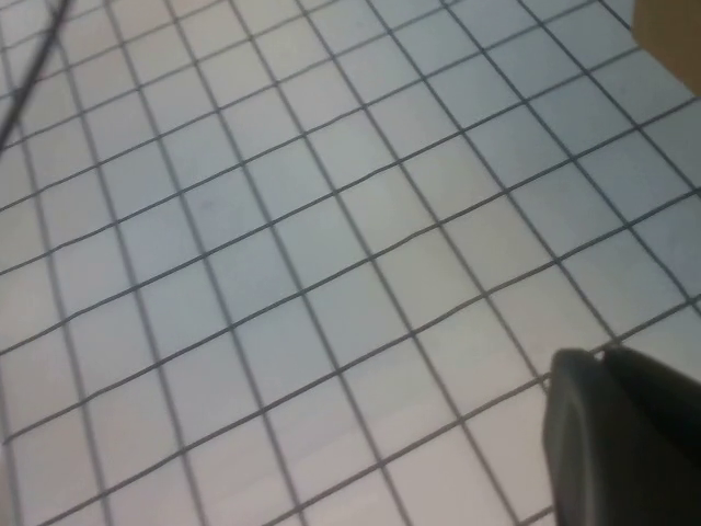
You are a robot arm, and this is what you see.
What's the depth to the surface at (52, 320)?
374 millimeters
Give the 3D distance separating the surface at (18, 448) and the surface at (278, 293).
154 millimeters
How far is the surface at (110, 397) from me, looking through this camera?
346 millimeters
